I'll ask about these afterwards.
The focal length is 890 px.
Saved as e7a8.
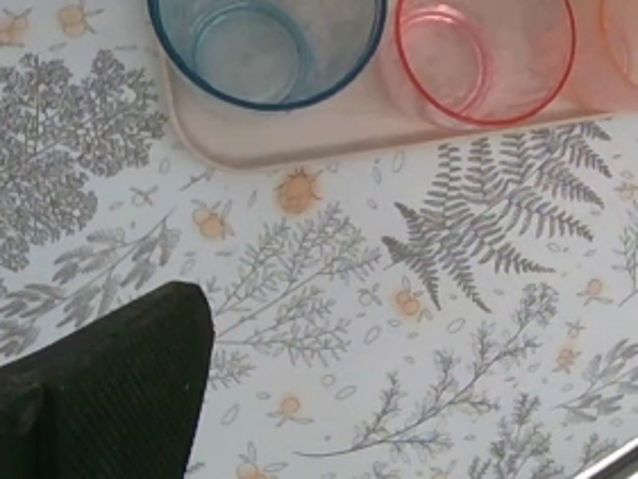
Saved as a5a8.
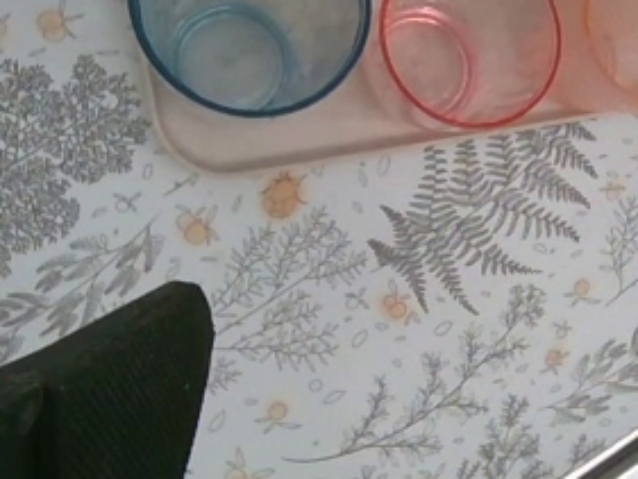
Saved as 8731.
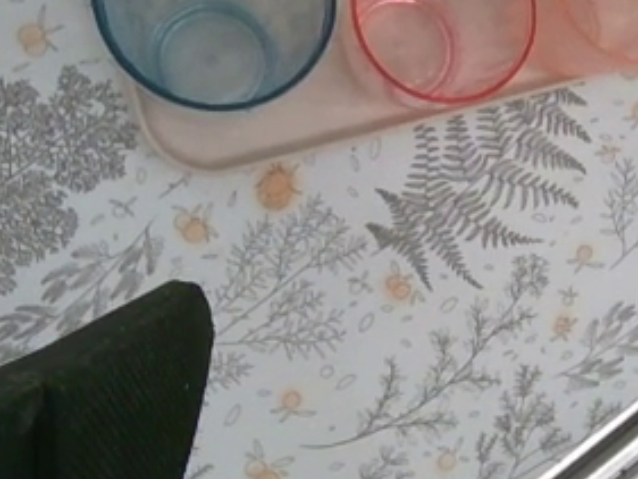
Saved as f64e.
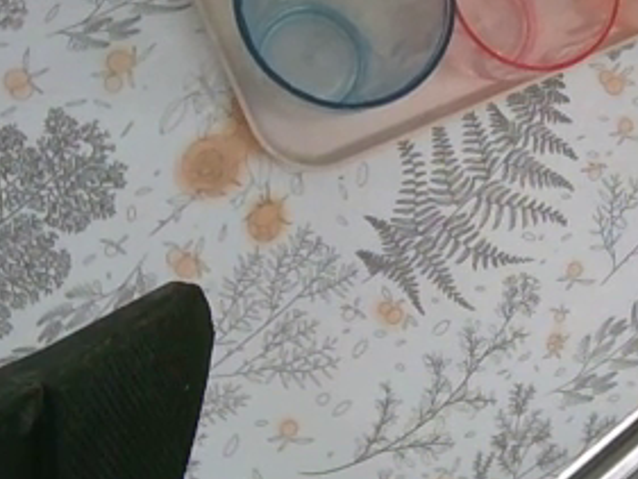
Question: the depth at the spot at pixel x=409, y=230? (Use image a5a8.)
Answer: The depth is 47 cm.

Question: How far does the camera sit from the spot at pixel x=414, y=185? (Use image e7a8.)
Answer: It's about 47 cm away.

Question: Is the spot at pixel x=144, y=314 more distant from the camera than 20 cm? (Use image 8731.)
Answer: No

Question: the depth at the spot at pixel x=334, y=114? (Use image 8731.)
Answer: It's 46 cm away.

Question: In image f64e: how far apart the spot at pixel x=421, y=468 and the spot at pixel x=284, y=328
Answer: roughly 11 cm

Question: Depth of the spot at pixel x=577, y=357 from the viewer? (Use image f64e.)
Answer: That's 49 cm.

